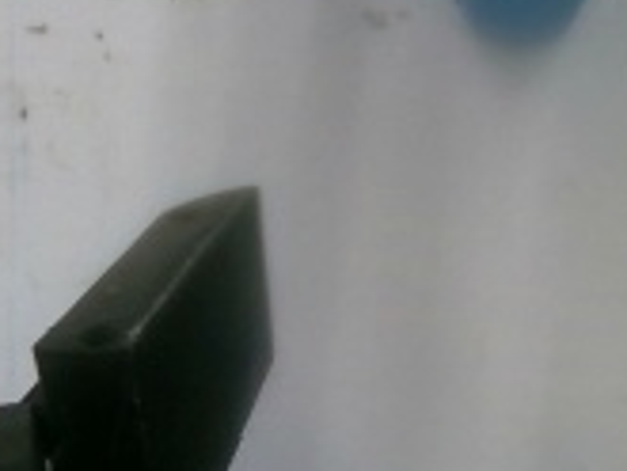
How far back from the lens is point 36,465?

The camera is 6.7 cm from point 36,465.

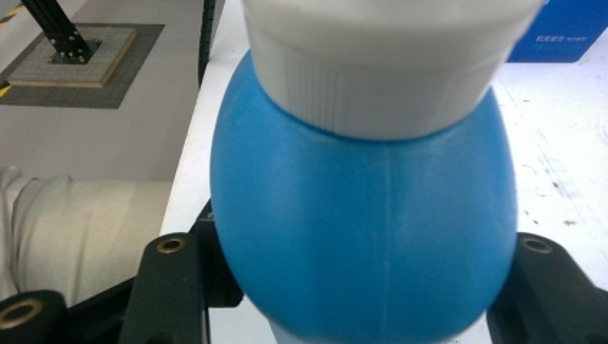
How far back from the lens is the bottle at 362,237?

The camera is 5.5 cm from the bottle at 362,237.

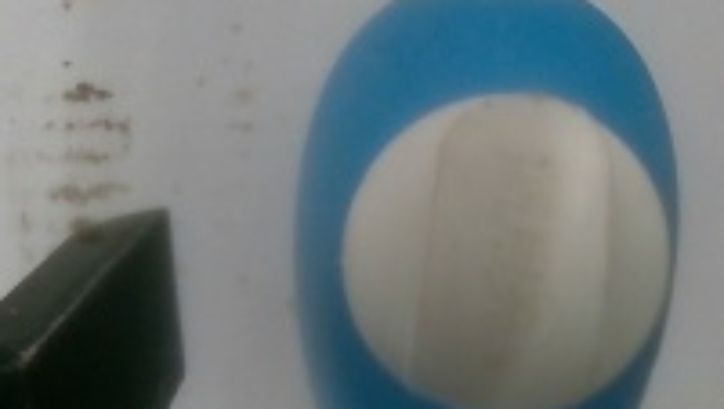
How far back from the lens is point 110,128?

The camera is 26.9 cm from point 110,128.

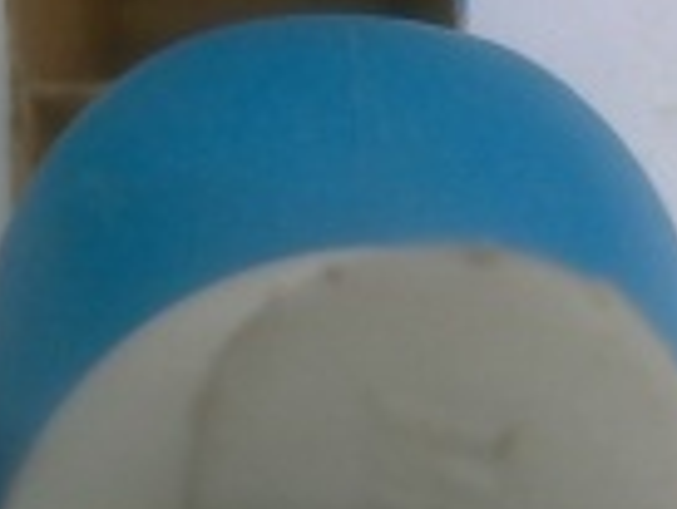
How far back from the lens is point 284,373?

The camera is 6.3 cm from point 284,373.

